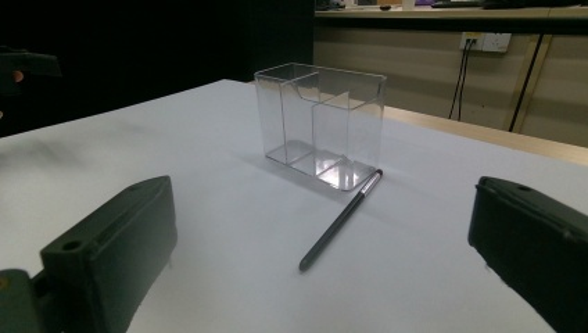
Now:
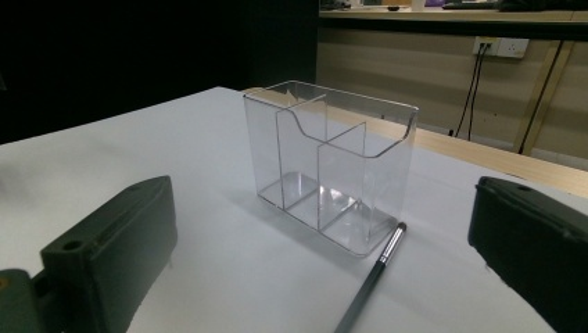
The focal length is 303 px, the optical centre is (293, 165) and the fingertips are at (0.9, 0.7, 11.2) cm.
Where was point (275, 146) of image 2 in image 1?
[279, 112]
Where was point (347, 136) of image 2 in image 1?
[336, 101]
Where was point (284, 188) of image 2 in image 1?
[288, 150]
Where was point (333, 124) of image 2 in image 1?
[325, 94]
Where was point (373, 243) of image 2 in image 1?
[356, 183]
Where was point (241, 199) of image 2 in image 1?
[252, 159]
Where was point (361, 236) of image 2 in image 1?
[347, 178]
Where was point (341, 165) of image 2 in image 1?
[331, 119]
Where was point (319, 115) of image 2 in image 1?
[314, 89]
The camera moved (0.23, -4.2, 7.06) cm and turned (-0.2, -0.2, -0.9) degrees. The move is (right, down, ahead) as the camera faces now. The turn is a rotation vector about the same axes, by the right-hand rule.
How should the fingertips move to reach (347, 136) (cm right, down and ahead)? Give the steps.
Match in image 1: (336, 101)
Lens distortion: small
Corrected for the turn = (336, 101) rotated by (0.2, 0.2, 0.9) degrees = (338, 101)
Shift in y = 101 - 136 = -35 px
Pixels from centre = 101 - 165 = -64 px
Depth = (focal length × move down - pixels from centre × move ahead) / shift = (303 × (-4.2) - (-64) × 7.06) / (-35) = (-1272.6 - (-451.84)) / (-35) = -820.76 / (-35) = 23.5 cm
Right of the camera = (x - centre x) × depth / focal length = (347 - 293) × 23.5 / 303 = 4.2 cm
Down from the camera = (y - centre y) × depth / focal length = (136 - 165) × 23.5 / 303 = -2.2 cm
Offset = (right, down, depth) - fingertips = (4.2, -2.2, 23.5) - (0.9, 0.7, 11.2) = (3.3, -2.9, 12.3) cm
Between the fingers? no
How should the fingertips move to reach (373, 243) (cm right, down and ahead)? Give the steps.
Match in image 1: (356, 183)
Lens distortion: small
Corrected for the turn = (356, 183) rotated by (0.2, 0.2, 0.9) degrees = (357, 183)
Shift in y = 183 - 243 = -60 px
Pixels from centre = 183 - 165 = 18 px
Depth = (focal length × move down - pixels from centre × move ahead) / shift = (303 × (-4.2) - 18 × 7.06) / (-60) = (-1272.6 - 127.08) / (-60) = -1399.68 / (-60) = 23.3 cm
Right of the camera = (x - centre x) × depth / focal length = (373 - 293) × 23.3 / 303 = 6.2 cm
Down from the camera = (y - centre y) × depth / focal length = (243 - 165) × 23.3 / 303 = 6.0 cm
Offset = (right, down, depth) - fingertips = (6.2, 6.0, 23.3) - (0.9, 0.7, 11.2) = (5.3, 5.3, 12.1) cm
Between the fingers? no
